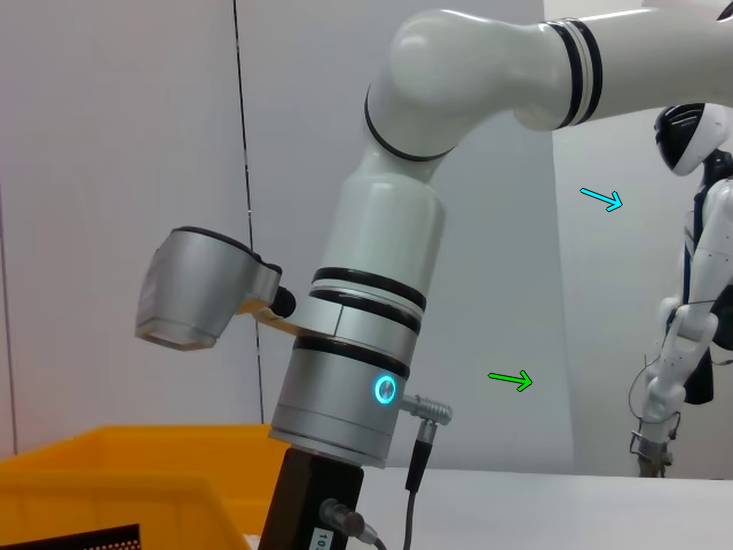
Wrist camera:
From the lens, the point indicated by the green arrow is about 85 centimetres away.
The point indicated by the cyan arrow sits 233 centimetres from the camera.
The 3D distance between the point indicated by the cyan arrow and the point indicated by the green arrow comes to 167 centimetres.
